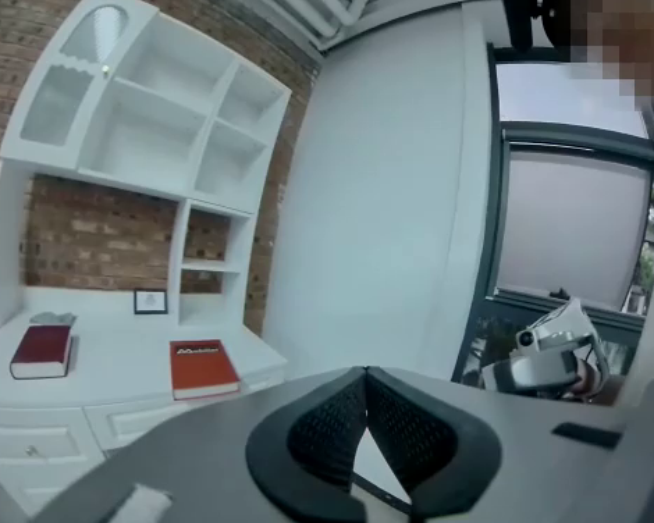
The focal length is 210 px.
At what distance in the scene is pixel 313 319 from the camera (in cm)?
109.6

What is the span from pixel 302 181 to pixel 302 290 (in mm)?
649

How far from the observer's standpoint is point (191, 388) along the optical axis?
1.402 ft

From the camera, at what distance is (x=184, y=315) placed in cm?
86.7

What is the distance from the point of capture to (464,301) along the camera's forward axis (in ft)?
1.989

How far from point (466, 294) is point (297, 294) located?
0.873 m

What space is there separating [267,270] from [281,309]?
274 millimetres

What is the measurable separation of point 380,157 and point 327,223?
0.412 m

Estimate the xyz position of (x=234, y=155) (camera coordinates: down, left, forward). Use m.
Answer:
(-0.549, 0.494, 1.016)

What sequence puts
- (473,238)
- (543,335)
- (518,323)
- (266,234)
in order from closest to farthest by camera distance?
(543,335)
(473,238)
(518,323)
(266,234)

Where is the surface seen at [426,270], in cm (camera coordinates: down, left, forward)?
(3.3, -36.4, 71.7)

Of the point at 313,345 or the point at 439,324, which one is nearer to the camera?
the point at 439,324

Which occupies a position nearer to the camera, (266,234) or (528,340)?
(528,340)

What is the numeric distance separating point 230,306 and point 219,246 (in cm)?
33.9

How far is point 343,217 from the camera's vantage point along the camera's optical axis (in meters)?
1.011

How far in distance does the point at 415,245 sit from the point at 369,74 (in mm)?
1078

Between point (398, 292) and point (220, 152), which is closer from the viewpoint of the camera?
point (398, 292)

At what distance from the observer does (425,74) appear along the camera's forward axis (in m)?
0.751

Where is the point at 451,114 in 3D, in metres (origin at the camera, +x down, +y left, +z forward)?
(-0.617, -0.490, 0.670)

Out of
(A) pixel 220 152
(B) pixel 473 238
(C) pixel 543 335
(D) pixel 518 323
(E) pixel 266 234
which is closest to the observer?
(C) pixel 543 335

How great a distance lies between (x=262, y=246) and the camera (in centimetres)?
132.7

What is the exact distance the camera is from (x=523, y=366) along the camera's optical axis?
0.095 metres

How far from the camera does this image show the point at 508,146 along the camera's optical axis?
717 mm
